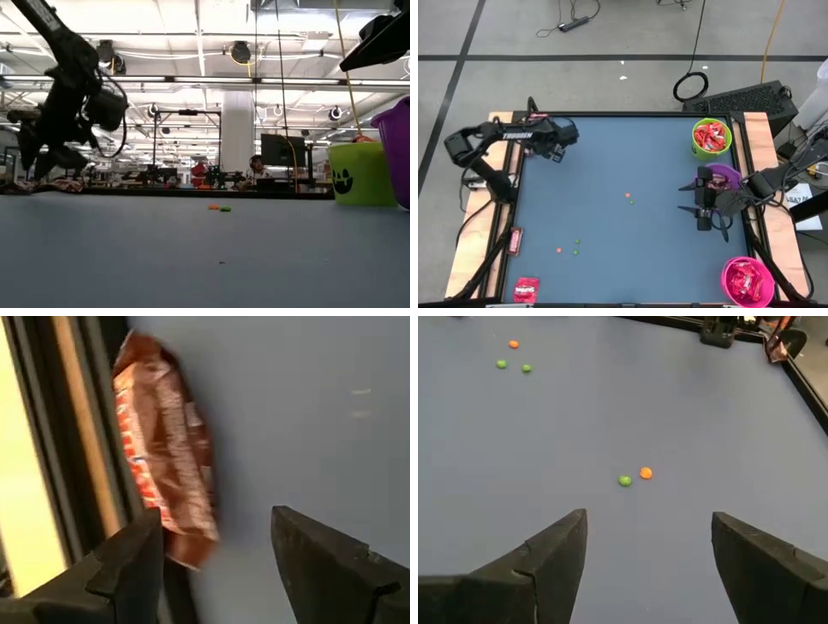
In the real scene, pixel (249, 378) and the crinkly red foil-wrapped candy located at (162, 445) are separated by 4 centimeters, point to point.
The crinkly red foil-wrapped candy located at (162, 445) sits 13 centimeters from the camera.
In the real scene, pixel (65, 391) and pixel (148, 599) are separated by 12 centimeters, point to point.
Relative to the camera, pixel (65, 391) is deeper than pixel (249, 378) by 4 centimeters.
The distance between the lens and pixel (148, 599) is 9 centimeters.
